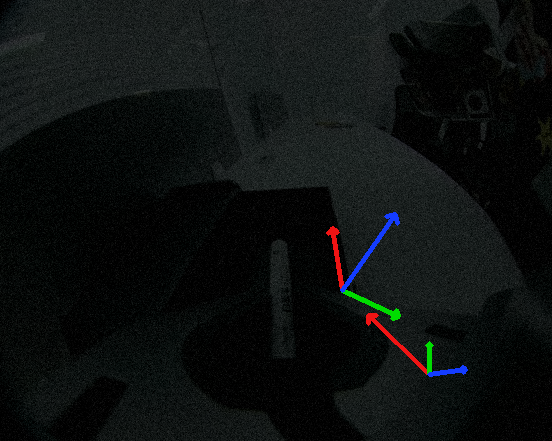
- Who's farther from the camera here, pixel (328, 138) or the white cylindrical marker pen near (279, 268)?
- Pixel (328, 138)
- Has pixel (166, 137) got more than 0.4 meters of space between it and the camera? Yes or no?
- No
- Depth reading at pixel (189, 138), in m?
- 0.280 meters
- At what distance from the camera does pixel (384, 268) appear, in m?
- 0.139 meters
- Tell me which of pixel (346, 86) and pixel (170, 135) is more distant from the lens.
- Pixel (346, 86)
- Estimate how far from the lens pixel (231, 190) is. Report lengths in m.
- 0.189 meters
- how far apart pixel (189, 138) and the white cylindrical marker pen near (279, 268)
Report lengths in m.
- 0.329 meters
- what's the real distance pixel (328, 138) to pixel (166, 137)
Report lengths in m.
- 0.549 meters
